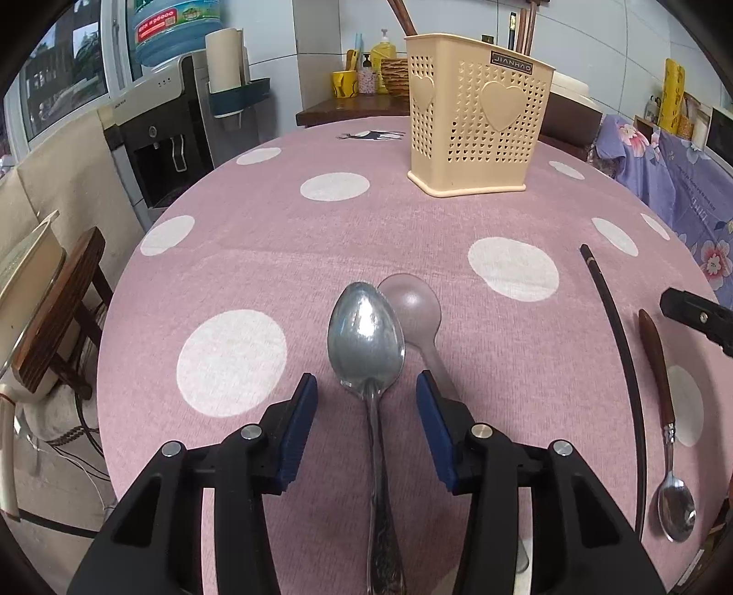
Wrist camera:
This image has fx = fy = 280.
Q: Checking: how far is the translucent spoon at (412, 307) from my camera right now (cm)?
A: 14.7
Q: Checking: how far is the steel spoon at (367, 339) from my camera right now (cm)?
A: 12.4
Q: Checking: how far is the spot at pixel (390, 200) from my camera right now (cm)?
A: 23.7
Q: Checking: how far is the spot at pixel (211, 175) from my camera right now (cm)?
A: 32.6
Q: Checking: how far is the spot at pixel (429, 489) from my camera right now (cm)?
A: 9.5
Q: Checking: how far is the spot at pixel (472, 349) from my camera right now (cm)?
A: 13.8
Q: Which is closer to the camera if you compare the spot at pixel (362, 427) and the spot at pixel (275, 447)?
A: spot at pixel (275, 447)
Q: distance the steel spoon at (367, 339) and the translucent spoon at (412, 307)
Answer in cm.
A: 3.6
